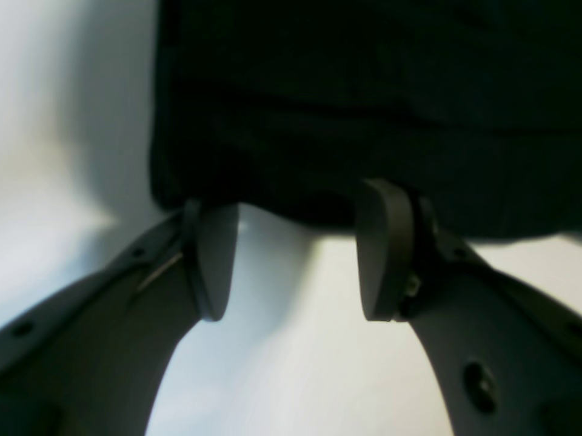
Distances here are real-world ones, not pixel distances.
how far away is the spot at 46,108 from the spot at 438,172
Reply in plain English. Straight-line distance, the spot at 438,172 to the spot at 46,108: 0.148 m.
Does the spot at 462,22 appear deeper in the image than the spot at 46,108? Yes.
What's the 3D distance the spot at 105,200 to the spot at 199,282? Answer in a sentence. Measured point to point, the spot at 105,200 and the spot at 199,282 are 0.040 m apart.
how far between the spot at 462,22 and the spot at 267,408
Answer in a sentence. The actual distance between the spot at 462,22 and the spot at 267,408 is close to 0.179 m.
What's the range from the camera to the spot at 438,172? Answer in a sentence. The camera sees the spot at 438,172 at a depth of 0.150 m.
